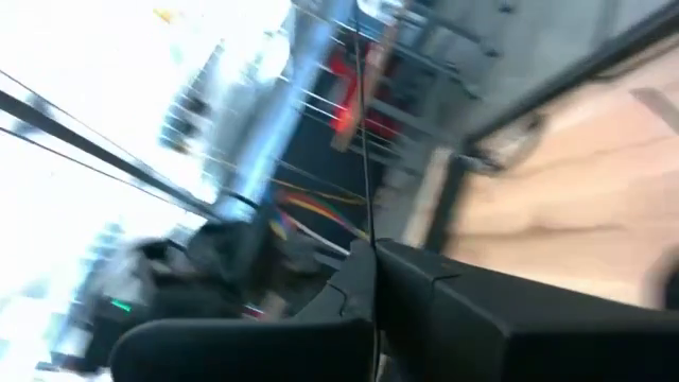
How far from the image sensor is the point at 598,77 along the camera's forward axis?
0.373 metres

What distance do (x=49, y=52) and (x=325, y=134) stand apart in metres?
2.808

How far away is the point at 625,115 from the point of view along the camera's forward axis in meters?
0.318

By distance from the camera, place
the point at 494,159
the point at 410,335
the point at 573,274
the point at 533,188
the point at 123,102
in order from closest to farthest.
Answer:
the point at 410,335 → the point at 573,274 → the point at 533,188 → the point at 494,159 → the point at 123,102

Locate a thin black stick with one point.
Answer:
[366, 168]

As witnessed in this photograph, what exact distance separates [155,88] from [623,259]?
405.9 cm

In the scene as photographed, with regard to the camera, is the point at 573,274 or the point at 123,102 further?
the point at 123,102

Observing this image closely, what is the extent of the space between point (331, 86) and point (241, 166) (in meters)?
1.600

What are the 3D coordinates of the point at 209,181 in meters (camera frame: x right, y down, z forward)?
(-1.687, -0.145, 4.401)

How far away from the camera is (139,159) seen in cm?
257.9

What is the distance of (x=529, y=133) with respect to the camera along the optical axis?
45.9cm

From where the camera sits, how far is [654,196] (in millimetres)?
260

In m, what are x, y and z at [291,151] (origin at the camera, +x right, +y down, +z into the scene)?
(-0.645, -0.547, 4.470)

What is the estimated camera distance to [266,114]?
4501mm

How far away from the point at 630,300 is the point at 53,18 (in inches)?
127.02

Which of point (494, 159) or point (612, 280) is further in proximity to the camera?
point (494, 159)

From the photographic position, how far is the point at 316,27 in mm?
4550

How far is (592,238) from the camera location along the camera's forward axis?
296 mm
